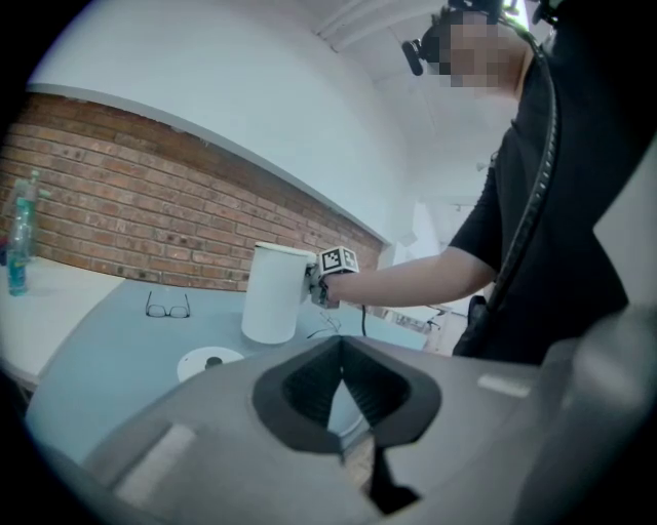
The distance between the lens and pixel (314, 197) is 980 mm.
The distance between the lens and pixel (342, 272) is 382 mm.
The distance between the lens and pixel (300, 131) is 722 mm.
